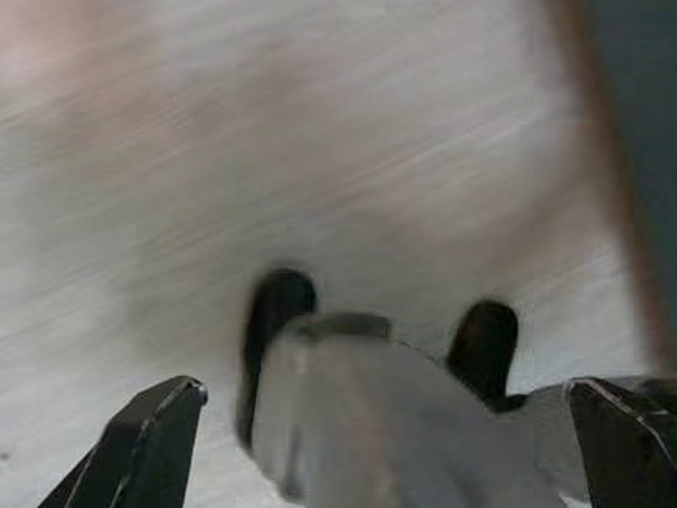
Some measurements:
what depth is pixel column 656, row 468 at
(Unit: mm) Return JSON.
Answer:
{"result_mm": 83}
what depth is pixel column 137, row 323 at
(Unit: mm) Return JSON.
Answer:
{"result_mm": 568}
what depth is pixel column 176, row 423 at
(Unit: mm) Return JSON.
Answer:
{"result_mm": 95}
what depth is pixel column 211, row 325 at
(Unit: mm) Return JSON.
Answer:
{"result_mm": 577}
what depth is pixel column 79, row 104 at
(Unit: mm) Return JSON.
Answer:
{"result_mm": 550}
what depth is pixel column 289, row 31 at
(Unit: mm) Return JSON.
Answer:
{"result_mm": 580}
